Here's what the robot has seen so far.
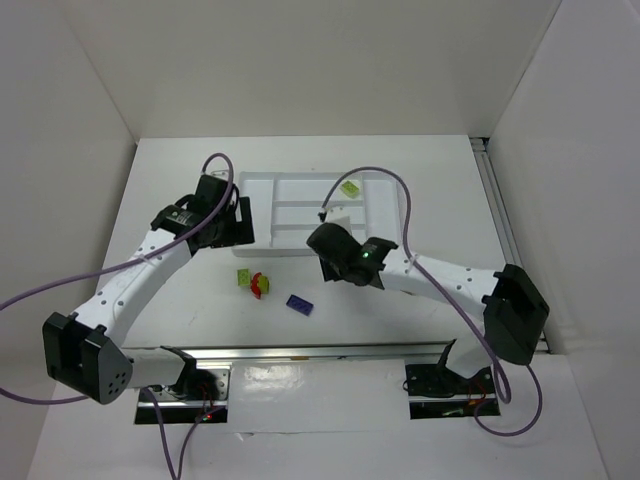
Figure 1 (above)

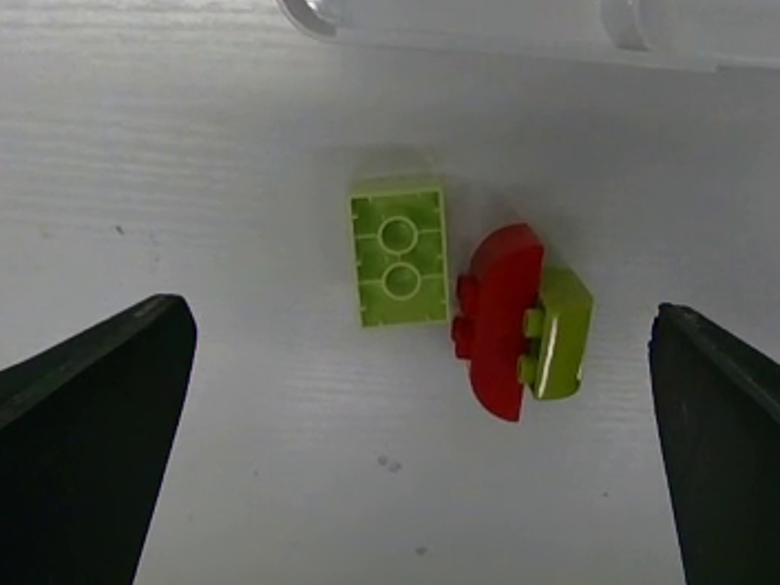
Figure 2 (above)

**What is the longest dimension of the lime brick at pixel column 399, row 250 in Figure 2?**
0.049 m

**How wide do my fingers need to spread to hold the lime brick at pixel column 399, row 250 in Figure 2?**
0.031 m

